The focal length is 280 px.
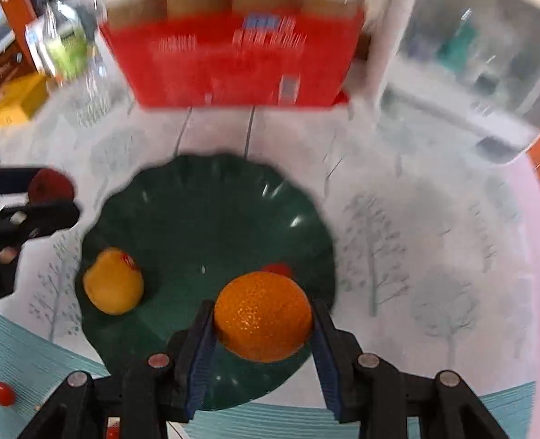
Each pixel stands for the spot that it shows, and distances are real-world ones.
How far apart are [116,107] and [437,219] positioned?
46.6cm

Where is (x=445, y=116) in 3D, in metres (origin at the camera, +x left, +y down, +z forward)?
(-0.218, -0.132, 0.283)

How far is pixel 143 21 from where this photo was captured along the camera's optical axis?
0.699ft

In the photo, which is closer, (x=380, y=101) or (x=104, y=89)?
(x=380, y=101)

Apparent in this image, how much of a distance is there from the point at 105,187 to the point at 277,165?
20.5 centimetres

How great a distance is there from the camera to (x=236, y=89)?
0.313 meters

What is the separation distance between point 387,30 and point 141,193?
32.4 centimetres

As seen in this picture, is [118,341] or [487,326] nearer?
[118,341]

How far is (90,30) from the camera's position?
335 mm

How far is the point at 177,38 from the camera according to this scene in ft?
0.760

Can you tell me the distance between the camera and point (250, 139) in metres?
0.324

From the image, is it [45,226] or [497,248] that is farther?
[497,248]

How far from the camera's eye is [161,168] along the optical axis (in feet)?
0.890

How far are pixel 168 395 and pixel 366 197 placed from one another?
10.79 inches

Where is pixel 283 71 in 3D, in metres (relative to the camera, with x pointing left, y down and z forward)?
(-0.016, -0.168, 0.284)

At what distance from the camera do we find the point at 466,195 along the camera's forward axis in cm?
30.1

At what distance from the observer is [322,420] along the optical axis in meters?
0.192

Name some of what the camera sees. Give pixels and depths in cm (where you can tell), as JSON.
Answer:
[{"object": "green plate", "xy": [216, 213], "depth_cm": 26.8}, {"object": "tomato", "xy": [2, 393]}, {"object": "yellow fruit", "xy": [114, 287], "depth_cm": 19.1}]
